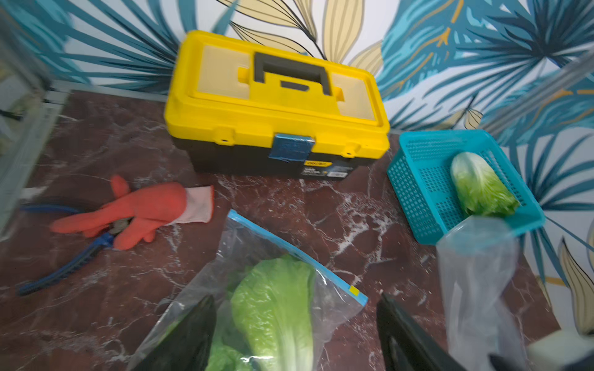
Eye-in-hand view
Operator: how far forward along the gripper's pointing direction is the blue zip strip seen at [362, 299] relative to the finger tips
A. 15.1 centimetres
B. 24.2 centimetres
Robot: A. 15.1 centimetres
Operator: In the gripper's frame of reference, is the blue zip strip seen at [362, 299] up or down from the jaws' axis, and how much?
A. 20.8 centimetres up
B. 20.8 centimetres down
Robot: B. 20.8 centimetres down
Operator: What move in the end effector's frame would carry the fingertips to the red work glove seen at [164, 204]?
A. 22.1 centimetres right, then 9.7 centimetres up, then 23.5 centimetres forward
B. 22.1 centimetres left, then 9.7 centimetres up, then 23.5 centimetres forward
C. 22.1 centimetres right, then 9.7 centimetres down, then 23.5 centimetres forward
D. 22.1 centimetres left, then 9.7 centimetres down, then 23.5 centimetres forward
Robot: D. 22.1 centimetres left, then 9.7 centimetres down, then 23.5 centimetres forward
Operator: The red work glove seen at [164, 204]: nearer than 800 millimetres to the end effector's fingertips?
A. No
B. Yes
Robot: B. Yes
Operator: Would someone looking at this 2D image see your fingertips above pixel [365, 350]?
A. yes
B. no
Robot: A. yes
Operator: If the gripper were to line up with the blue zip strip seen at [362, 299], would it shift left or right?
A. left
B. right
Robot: B. right
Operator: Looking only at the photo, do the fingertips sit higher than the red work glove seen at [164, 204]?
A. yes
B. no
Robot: B. no
